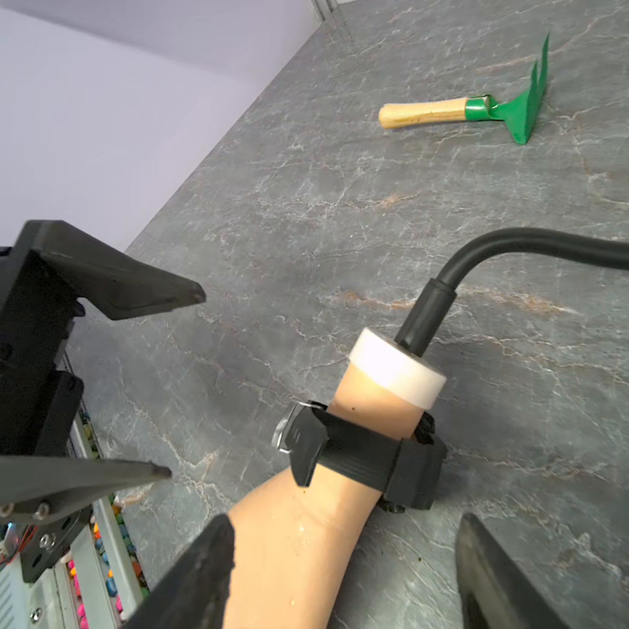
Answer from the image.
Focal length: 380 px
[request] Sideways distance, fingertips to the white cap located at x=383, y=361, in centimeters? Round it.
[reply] Right by 2 centimeters.
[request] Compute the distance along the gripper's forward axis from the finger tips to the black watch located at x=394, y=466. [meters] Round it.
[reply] About 0.06 meters.
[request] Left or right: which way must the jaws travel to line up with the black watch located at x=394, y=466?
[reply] Right.
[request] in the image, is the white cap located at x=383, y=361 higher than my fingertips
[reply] Yes.
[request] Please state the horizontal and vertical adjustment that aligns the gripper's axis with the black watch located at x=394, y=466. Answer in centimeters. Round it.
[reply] Right by 2 centimeters, down by 4 centimeters.
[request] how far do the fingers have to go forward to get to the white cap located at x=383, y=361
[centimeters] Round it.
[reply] About 9 centimeters.
